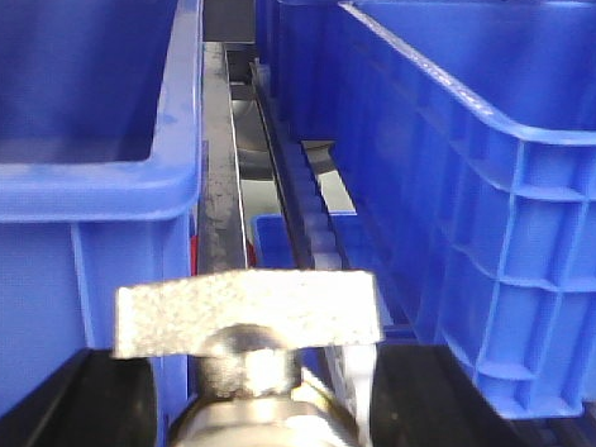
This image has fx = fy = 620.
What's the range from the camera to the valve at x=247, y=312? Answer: 10.1 cm.
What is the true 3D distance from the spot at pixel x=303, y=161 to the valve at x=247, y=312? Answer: 54.5 cm.
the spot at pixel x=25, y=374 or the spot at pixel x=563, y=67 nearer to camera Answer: The spot at pixel x=25, y=374.
